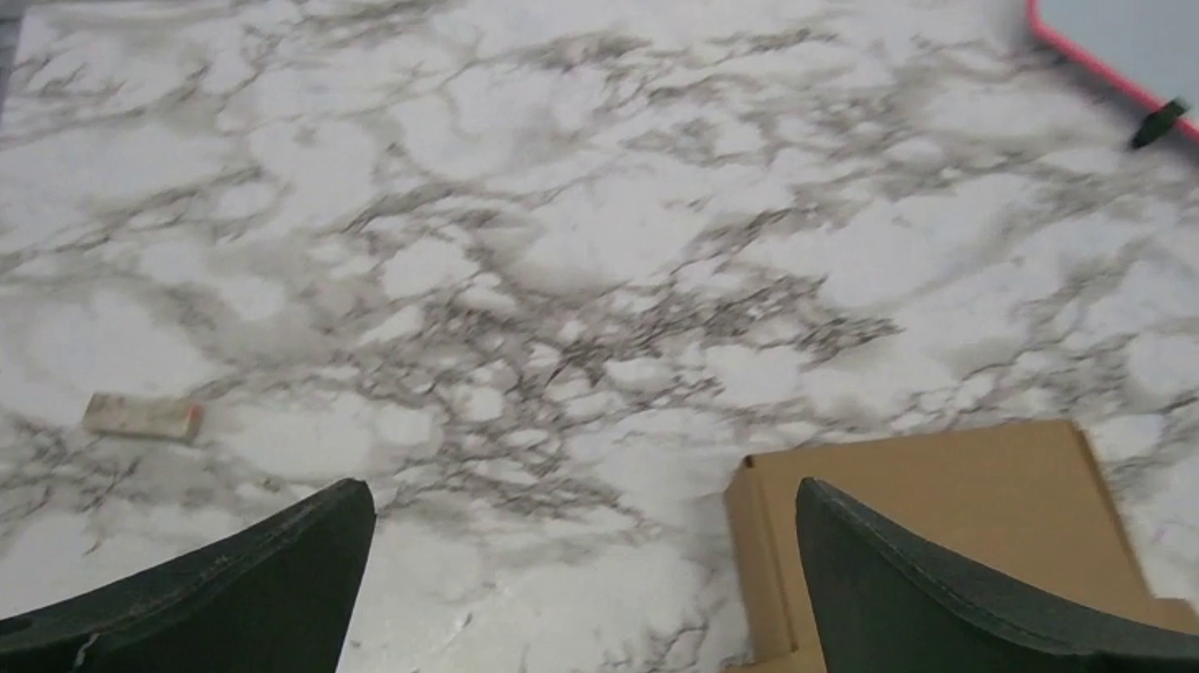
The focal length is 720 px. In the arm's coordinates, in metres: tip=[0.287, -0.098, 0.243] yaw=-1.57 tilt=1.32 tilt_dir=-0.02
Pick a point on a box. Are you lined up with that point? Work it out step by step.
Box: at (996, 490)
Spot straight below the gripper: (568, 641)
Error right in the image ≈ 0.204 m
Error up in the image ≈ 0.062 m
Image right, in the arm's axes = (cos(yaw), sin(yaw)) = (cos(-1.57), sin(-1.57)) = (0.001, -1.000)
Image up, in the arm's axes = (-sin(yaw), cos(yaw)) = (1.000, 0.001)
Move = error right · image right + error up · image up = 0.204 · (0.001, -1.000) + 0.062 · (1.000, 0.001) = (0.062, -0.204) m
New position = tip + move = (0.287, -0.098) + (0.062, -0.204) = (0.349, -0.302) m
Length of the move = √(0.062² + (-0.204)²) = 0.213 m
Lined up (within 0.02 m)? 0.213 ≥ 0.02, so no
